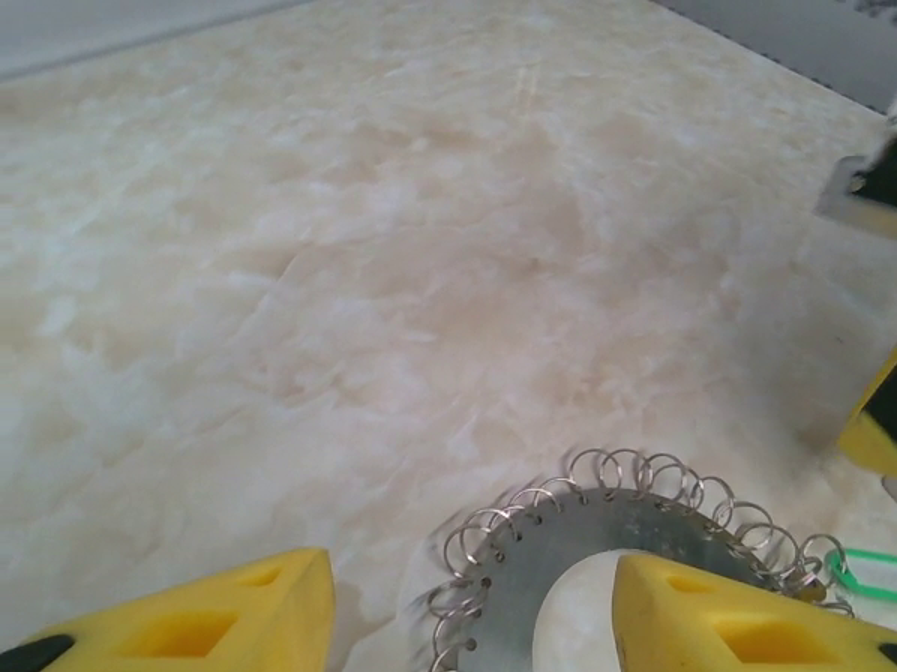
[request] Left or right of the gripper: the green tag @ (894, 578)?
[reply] To reach the green tag @ (894, 578), the hand has to go right.
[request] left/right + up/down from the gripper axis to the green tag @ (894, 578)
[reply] The sideways and vertical offset from the gripper's axis to the green tag @ (894, 578) is 18.0 cm to the right and 11.9 cm down.
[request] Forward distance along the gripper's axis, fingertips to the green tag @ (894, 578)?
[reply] In the pointing direction, the distance still to close between the jaws and the green tag @ (894, 578) is 11.6 cm.
